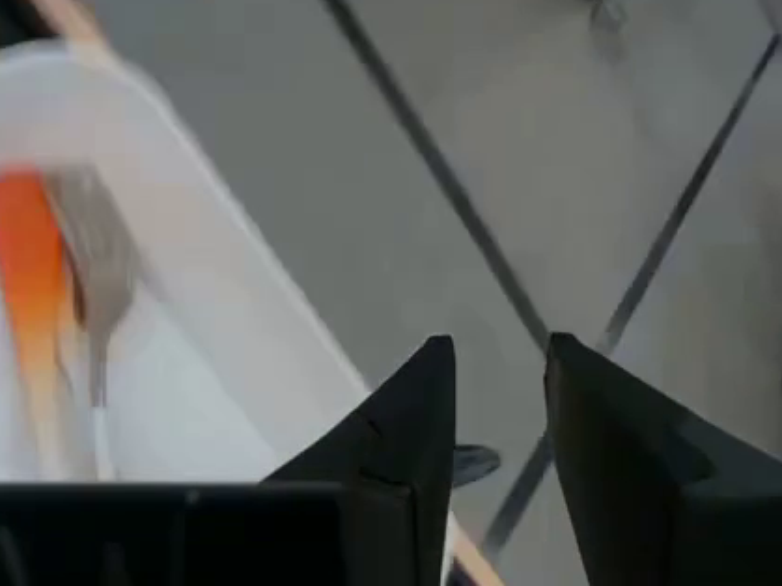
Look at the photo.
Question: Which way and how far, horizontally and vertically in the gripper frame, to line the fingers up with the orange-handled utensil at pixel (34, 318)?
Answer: 14.8 centimetres left and 3.4 centimetres down

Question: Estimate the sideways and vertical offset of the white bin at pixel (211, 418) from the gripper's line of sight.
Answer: 10.1 centimetres left and 8.5 centimetres down

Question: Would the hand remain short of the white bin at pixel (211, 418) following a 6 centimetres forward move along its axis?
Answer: yes

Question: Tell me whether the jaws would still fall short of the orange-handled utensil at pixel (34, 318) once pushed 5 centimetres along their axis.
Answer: yes

